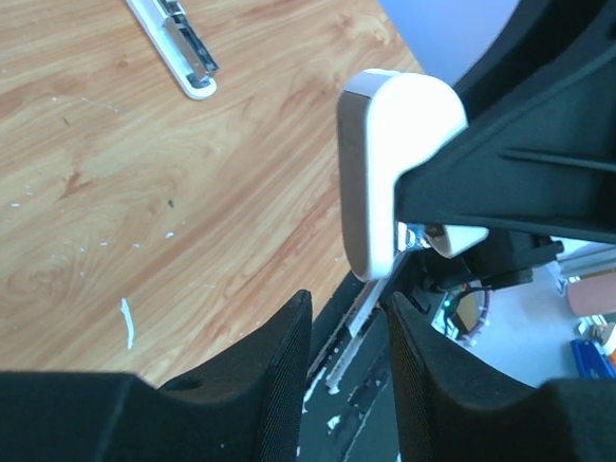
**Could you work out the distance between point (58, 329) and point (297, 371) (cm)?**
23.8 centimeters

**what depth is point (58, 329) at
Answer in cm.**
29.0 centimeters

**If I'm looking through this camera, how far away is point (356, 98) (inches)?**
5.0 inches

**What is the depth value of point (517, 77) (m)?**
0.156 meters

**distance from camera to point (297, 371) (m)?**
0.107 meters

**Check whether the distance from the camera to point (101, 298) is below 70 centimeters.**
yep

